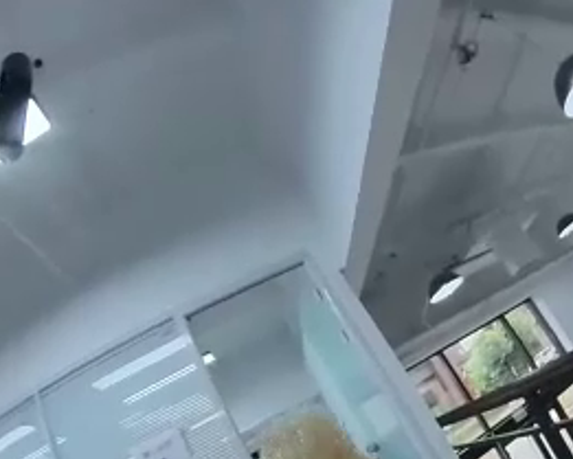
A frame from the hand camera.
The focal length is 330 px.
Question: In the actual world, point column 317, row 288 is how far from point column 378, row 420, in feet?
Answer: 3.3 feet

Question: What's the distance from my viewpoint to point column 448, row 130, in feet?
Answer: 12.5 feet

Question: Need depth of point column 361, row 86 from the camera. Measure in feet.
Answer: 4.6 feet

Question: is point column 512, row 108 nearer to camera compared to point column 378, row 420
Answer: no

Question: hey which is further back, point column 317, row 288 or point column 249, row 192
Answer: point column 249, row 192

Question: Quick sanity check: point column 321, row 312 more than 5 feet out from the camera?
Answer: yes

